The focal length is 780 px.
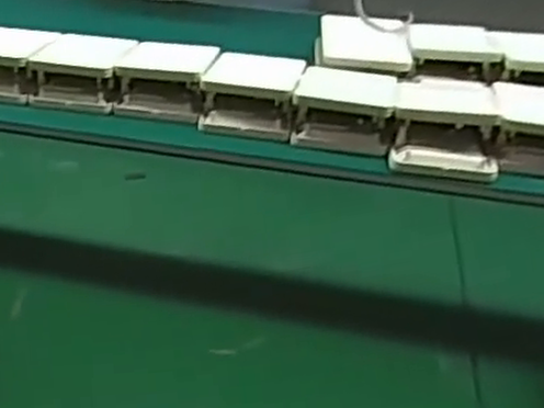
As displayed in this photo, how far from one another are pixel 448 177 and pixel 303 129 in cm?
15.0

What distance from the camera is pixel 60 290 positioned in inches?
25.53

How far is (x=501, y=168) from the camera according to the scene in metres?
0.89

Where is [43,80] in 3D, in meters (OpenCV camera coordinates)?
(-0.267, -0.146, 0.893)

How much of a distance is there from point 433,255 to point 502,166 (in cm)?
14.8

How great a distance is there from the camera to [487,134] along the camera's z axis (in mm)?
885

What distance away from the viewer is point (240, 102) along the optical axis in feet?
2.92

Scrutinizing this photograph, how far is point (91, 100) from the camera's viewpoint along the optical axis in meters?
0.88

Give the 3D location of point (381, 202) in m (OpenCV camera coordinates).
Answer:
(0.098, 0.000, 0.818)

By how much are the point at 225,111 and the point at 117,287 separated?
0.963ft

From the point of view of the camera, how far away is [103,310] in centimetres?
63.6

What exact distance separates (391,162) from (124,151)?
27.4 centimetres

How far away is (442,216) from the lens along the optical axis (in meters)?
0.81

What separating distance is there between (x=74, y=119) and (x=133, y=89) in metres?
0.08

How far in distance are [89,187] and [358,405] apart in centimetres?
35.6

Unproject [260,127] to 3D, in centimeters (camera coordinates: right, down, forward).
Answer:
(-1.8, -8.2, 88.6)

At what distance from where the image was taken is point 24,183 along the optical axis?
2.548 ft

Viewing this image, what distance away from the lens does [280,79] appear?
900 millimetres
